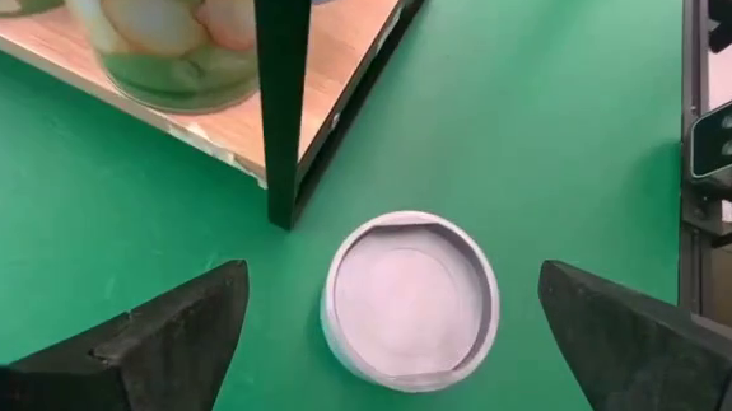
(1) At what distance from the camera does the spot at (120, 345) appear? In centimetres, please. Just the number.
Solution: 6.1
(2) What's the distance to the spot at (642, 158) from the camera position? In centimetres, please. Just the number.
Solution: 24.2
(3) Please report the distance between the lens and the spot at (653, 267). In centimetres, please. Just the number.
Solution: 21.6
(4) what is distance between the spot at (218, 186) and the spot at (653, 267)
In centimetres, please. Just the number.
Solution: 22.3
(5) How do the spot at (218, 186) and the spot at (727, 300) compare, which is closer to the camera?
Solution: spot at (218, 186)
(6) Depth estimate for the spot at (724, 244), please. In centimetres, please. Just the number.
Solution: 22.4
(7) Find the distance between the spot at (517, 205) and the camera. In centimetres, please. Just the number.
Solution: 21.3
